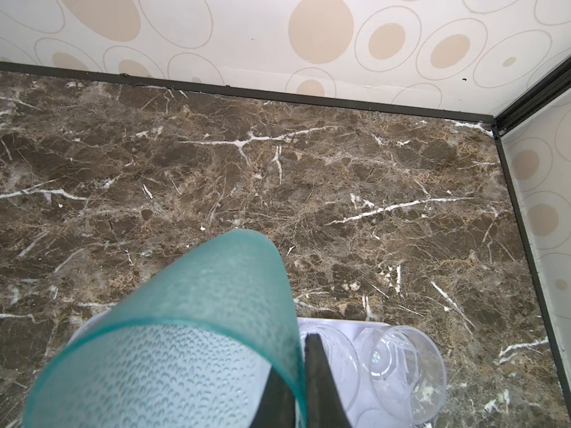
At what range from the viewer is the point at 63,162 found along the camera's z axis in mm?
396

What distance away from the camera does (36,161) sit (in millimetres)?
395

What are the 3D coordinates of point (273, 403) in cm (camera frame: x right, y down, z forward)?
(-0.3, 4.6, 6.3)

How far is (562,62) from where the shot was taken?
0.382m

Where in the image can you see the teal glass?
[180, 315]

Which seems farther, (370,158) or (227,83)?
(227,83)

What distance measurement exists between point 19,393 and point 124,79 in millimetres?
460

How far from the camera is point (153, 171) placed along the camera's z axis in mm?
399

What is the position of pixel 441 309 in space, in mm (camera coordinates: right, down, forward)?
(239, 135, 351)

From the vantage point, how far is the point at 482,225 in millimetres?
395

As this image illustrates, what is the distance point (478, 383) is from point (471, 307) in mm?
95

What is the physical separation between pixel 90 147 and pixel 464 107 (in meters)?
0.707

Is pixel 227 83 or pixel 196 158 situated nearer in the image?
pixel 196 158

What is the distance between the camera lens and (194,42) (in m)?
0.416

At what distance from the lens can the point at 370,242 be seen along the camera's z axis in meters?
0.378

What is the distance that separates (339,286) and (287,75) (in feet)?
1.230

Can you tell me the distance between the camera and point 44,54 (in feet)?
1.497
